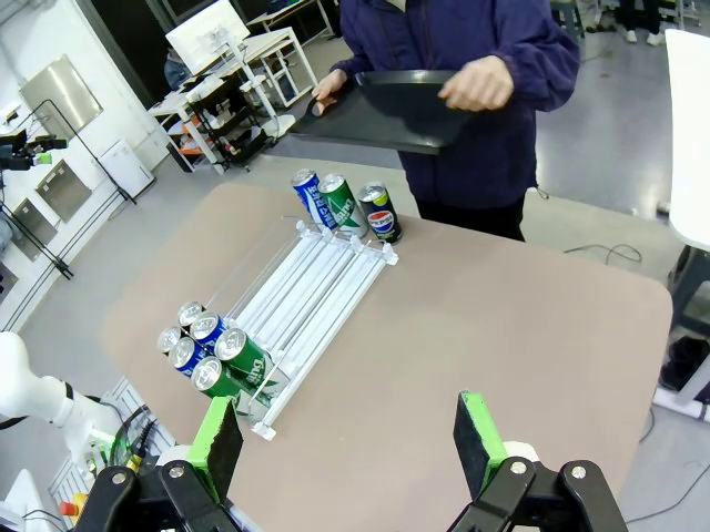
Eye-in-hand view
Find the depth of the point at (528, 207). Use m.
1.82
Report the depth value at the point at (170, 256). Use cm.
102
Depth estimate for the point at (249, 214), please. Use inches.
39
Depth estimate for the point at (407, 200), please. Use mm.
2145
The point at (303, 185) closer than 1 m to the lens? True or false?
True
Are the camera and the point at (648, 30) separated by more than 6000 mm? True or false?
False
